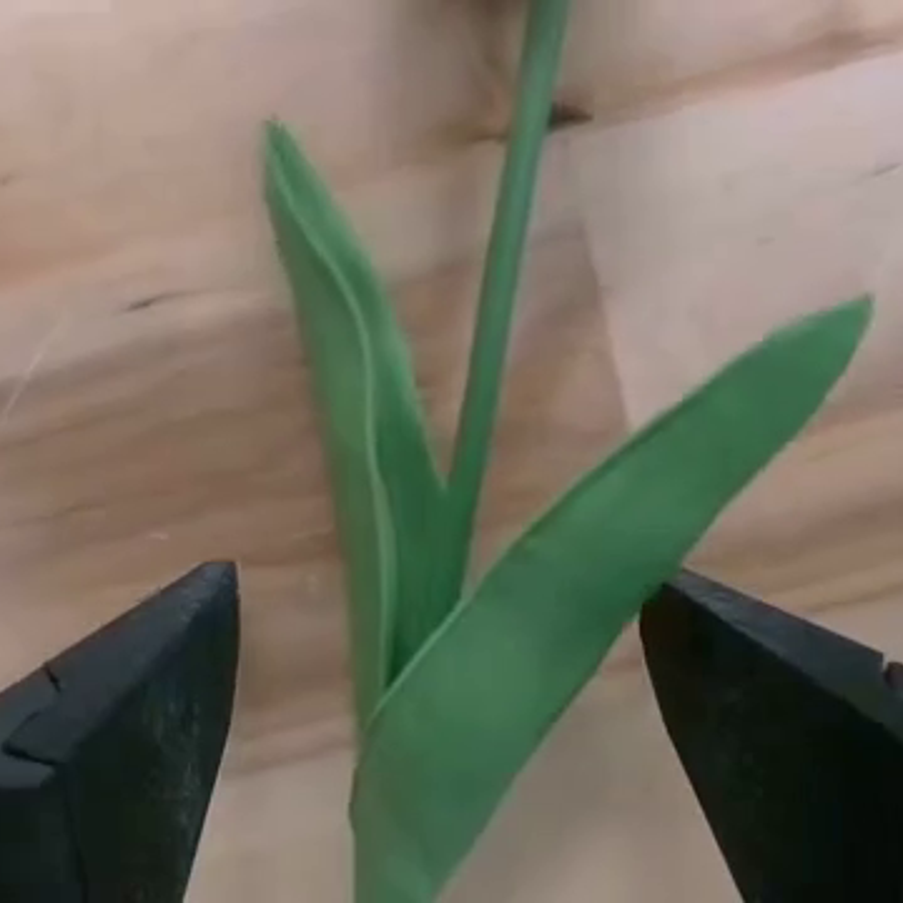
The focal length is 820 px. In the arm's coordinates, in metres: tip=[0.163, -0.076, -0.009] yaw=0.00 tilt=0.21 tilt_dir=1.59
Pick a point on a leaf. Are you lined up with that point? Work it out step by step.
Leaf: pixel (480, 693)
Going straight down, the gripper lands at: (455, 592)
Error right in the picture ≈ 0.001 m
Error up in the picture ≈ -0.005 m
Picture right, in the arm's axes = (cos(yaw), sin(yaw)) = (cos(0.00), sin(0.00)) = (1.000, 0.000)
Picture up, in the arm's axes = (-sin(yaw), cos(yaw)) = (0.000, 1.000)
Move = error right · picture right + error up · picture up = 0.001 · (1.000, 0.000) + (-0.005) · (0.000, 1.000) = (0.001, -0.005) m
Target = tip + move = (0.163, -0.076) + (0.001, -0.005) = (0.164, -0.081) m
Distance to move = √(0.001² + (-0.005)²) = 0.005 m
Lined up (within 0.02 m)? 0.005 < 0.02, so yes
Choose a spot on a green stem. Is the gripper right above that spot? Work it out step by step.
Green stem: pixel (492, 339)
Going straight down, the gripper lands at: (455, 592)
Error right in the picture ≈ 0.005 m
Error up in the picture ≈ 0.034 m
Picture right, in the arm's axes = (cos(yaw), sin(yaw)) = (cos(0.00), sin(0.00)) = (1.000, 0.000)
Picture up, in the arm's axes = (-sin(yaw), cos(yaw)) = (0.000, 1.000)
Move = error right · picture right + error up · picture up = 0.005 · (1.000, 0.000) + 0.034 · (0.000, 1.000) = (0.005, 0.034) m
Target = tip + move = (0.163, -0.076) + (0.005, 0.034) = (0.168, -0.042) m
Distance to move = √(0.005² + 0.034²) = 0.034 m
Lined up (within 0.02 m)? 0.034 ≥ 0.02, so no
